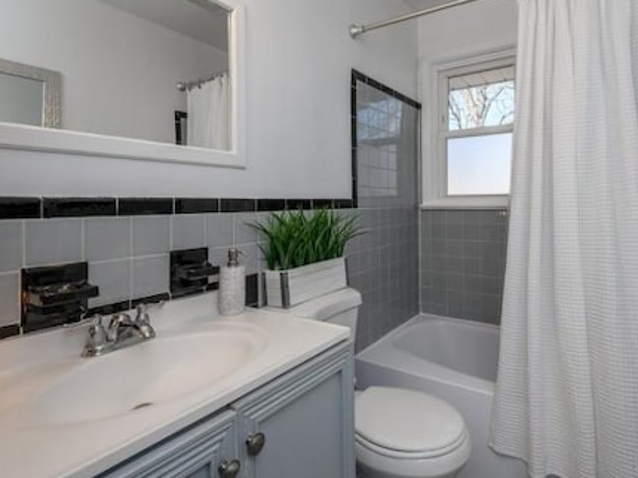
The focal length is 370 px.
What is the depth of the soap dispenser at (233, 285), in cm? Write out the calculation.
Edge pixels: (232, 247), (231, 315)
Actual size ≈ 21.3 cm
Apparent size = √((232 − 231)² + (315 − 247)²) = 68 px
Depth = focal length × actual size / apparent size = 370 × 21.3 / 68 = 115.9 cm
